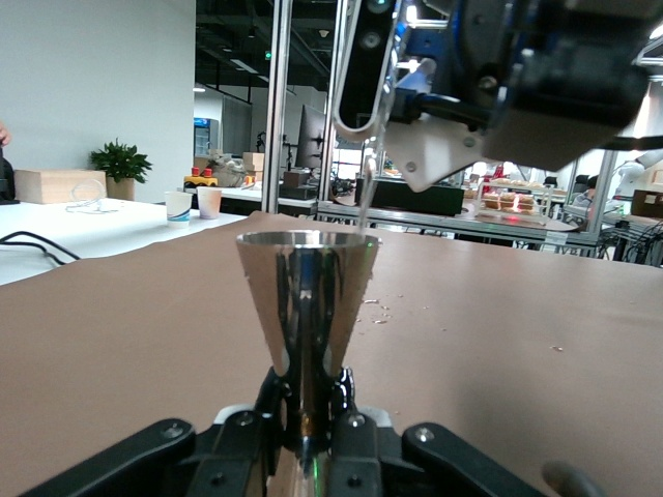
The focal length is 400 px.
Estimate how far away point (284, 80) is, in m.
1.175
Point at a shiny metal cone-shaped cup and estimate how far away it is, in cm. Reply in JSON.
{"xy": [307, 276], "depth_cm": 10.5}
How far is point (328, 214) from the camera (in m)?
1.799
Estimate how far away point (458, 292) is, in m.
0.666
